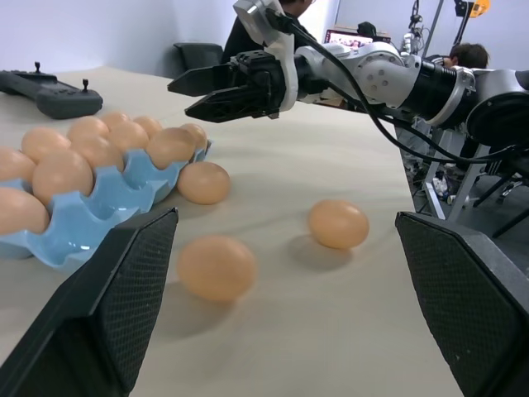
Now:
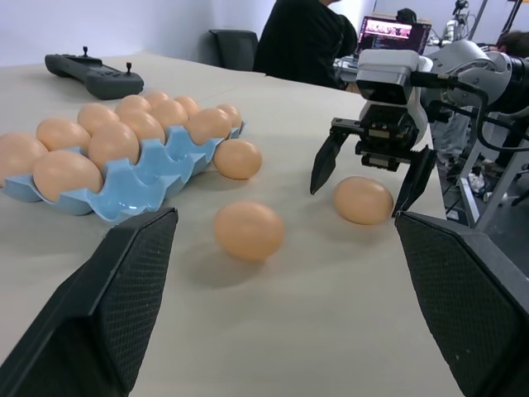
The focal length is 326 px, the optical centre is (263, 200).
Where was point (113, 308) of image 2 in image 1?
on the gripper
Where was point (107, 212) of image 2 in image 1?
[53, 255]
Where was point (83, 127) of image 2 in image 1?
[26, 156]
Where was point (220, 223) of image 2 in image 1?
[185, 263]
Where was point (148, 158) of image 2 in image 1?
[103, 188]
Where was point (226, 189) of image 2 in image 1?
[192, 217]
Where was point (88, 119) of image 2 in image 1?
[33, 146]
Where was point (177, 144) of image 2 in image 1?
[136, 170]
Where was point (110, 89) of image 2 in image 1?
[64, 109]
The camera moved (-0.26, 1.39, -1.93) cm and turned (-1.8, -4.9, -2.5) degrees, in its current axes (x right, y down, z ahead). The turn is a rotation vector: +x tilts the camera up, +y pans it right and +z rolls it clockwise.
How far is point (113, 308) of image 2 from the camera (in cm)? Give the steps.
In image 1: it moves with the camera, so can't triangulate
Estimated depth ≈ 6.2 cm
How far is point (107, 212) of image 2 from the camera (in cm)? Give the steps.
In image 1: (53, 255)
Lens distortion: small
Corrected for the turn = (53, 255) rotated by (1.8, 4.9, 2.5) degrees = (89, 234)
Shift in y = 234 - 212 = 22 px
Pixels from centre = 234 - 200 = 34 px
Depth = (focal length × move down - pixels from centre × move ahead) / shift = (326 × 1.39 - 34 × (-1.93)) / 22 = (453.14 - (-65.62)) / 22 = 518.76 / 22 = 23.6 cm
